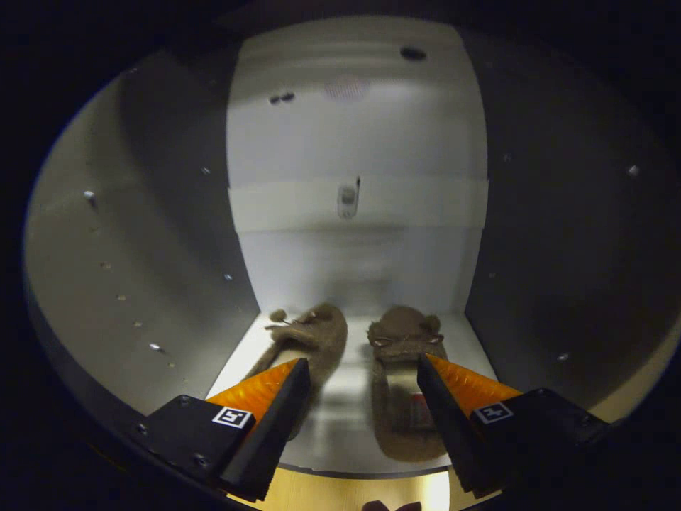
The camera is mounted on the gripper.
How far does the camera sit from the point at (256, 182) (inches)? 9.0 inches
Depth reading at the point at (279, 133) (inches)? 8.0 inches
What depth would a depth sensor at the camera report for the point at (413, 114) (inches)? 7.0 inches
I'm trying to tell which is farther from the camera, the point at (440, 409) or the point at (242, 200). the point at (242, 200)
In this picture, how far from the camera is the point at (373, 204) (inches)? 8.9 inches
